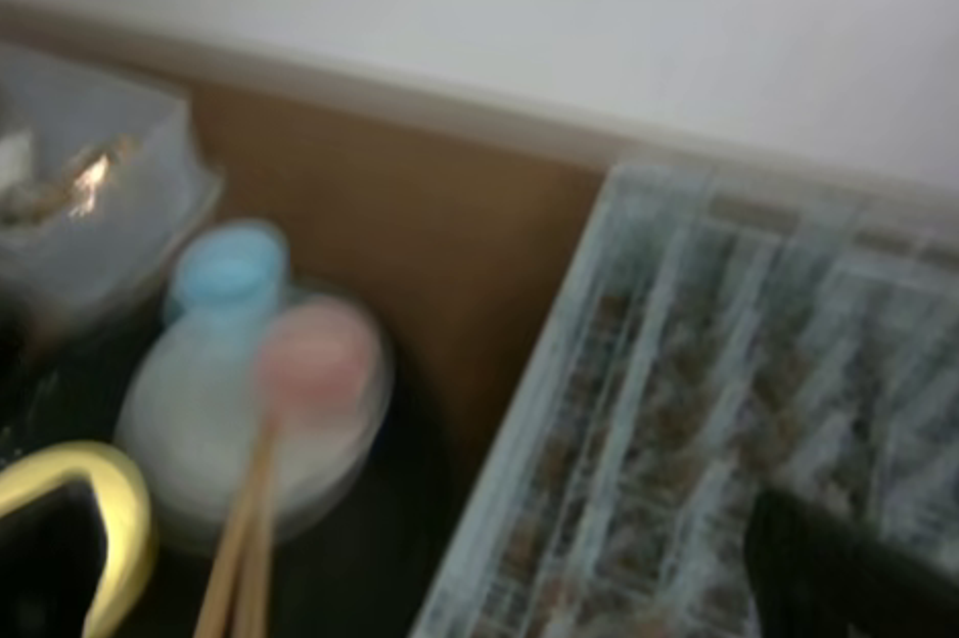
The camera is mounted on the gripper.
* **gripper approach distance the yellow bowl seen at (101,465):** 25.3 centimeters
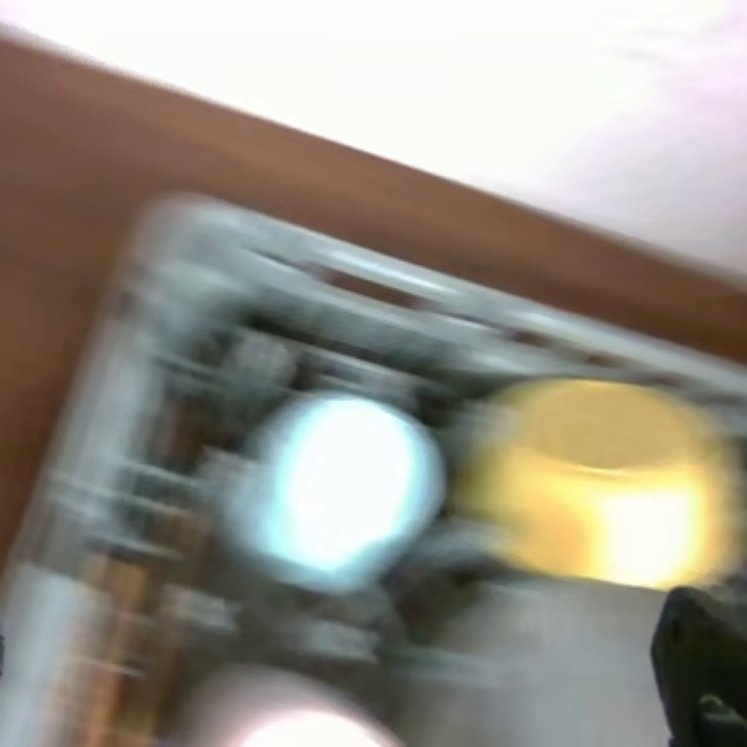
* **gripper approach distance the yellow bowl seen at (602,476):** 16.8 centimeters
